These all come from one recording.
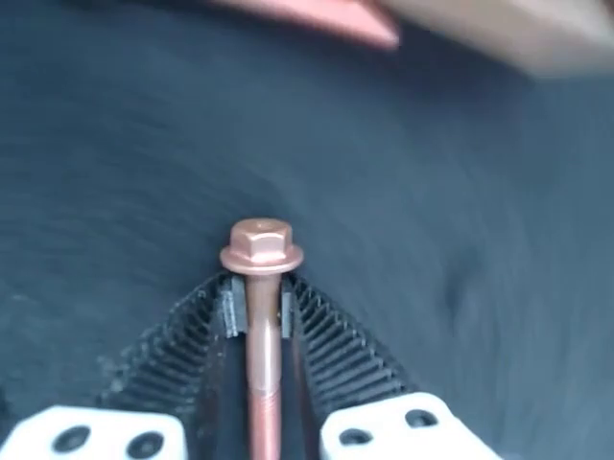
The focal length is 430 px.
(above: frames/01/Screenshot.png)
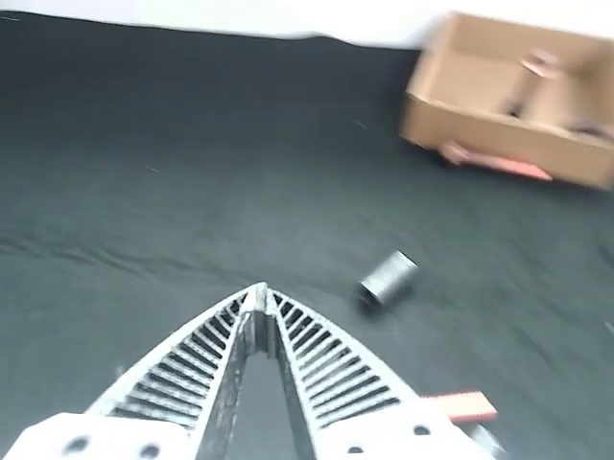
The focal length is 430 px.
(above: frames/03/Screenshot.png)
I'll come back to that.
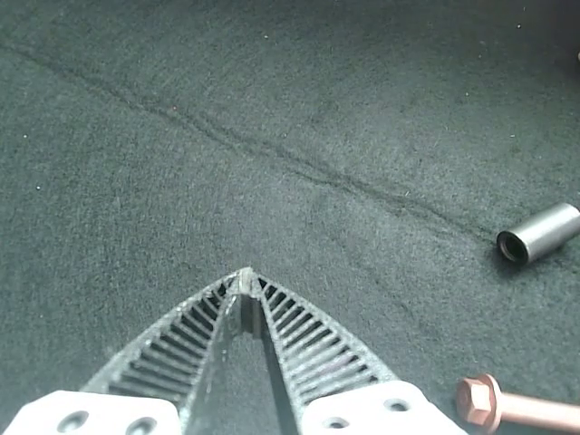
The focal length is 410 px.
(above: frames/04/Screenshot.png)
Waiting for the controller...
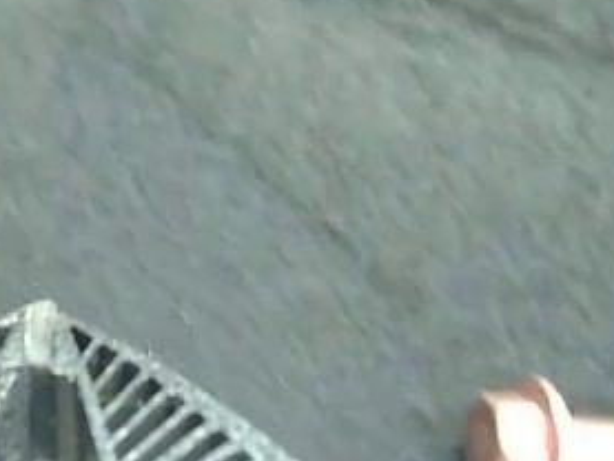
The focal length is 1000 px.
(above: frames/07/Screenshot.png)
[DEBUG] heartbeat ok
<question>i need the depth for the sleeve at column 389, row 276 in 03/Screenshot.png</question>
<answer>0.334 m.</answer>
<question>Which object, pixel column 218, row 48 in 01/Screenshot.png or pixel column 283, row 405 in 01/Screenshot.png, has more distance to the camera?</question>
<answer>Pixel column 283, row 405 in 01/Screenshot.png.</answer>
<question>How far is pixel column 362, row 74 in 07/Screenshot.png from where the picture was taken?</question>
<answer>0.205 m.</answer>
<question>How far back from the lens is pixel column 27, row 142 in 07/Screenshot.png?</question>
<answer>0.194 m.</answer>
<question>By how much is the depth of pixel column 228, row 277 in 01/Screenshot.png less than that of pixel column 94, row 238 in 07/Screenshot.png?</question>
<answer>0.074 m.</answer>
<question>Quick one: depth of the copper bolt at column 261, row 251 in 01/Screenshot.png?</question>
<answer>0.108 m.</answer>
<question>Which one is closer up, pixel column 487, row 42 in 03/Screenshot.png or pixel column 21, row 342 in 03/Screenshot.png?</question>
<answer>Pixel column 21, row 342 in 03/Screenshot.png.</answer>
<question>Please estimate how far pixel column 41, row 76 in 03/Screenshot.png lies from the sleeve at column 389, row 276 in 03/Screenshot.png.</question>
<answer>0.582 m.</answer>
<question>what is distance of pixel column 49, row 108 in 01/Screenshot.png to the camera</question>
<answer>0.102 m.</answer>
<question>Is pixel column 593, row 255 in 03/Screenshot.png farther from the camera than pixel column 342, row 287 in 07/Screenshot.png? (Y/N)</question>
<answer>Y.</answer>
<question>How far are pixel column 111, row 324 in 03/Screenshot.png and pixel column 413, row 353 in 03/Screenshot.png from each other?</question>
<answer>0.218 m.</answer>
